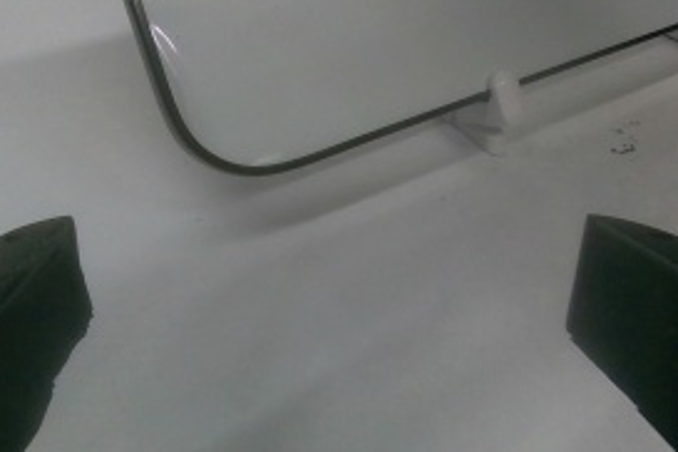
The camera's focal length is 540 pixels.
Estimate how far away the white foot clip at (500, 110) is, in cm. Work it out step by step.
Real size ≈ 2.7 cm
Edge pixels: (473, 139), (520, 91)
Size in pixels = √((520 - 473)² + (139 - 91)²) = 67 px
Depth = focal length · real size / size in pixels = 540 · 2.7 / 67 = 21.8 cm
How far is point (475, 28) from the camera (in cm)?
21.1
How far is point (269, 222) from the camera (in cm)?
20.3
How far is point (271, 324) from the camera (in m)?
0.174
